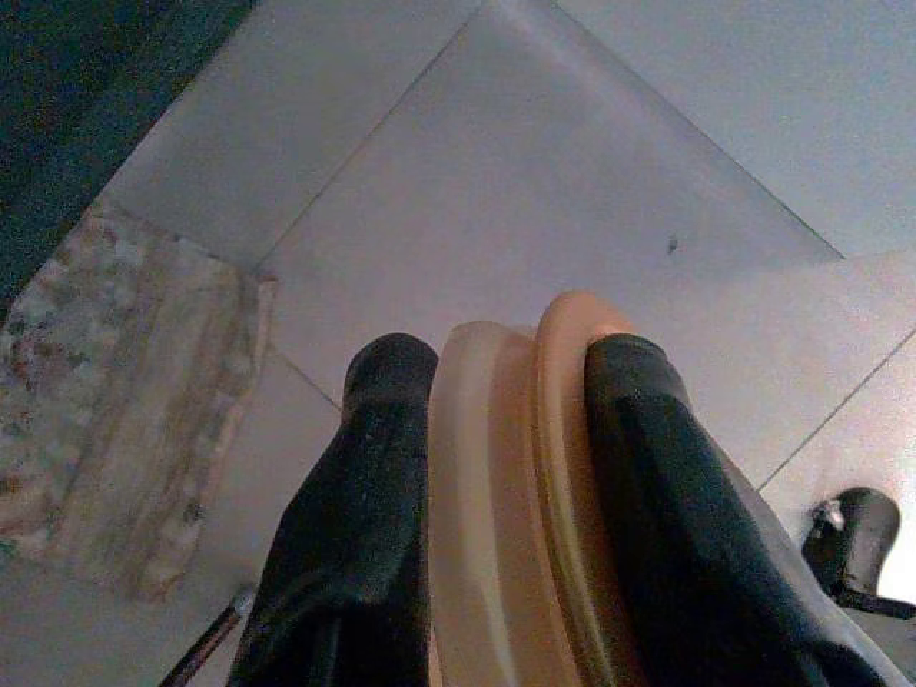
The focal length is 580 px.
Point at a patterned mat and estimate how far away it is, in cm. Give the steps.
Pixel: (128, 402)
Endpoints: (52, 562), (172, 235)
Apparent size = √((172 − 52)² + (562 − 235)²) = 348 px
Real size ≈ 38.0 cm
Distance = focal length × real size ÷ apparent size = 580 × 38.0 ÷ 348 = 63.3 cm
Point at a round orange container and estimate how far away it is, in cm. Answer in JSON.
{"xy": [501, 503], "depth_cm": 7.1}
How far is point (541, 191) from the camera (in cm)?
62.0
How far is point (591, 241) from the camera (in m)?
0.615
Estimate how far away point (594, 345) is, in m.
0.090
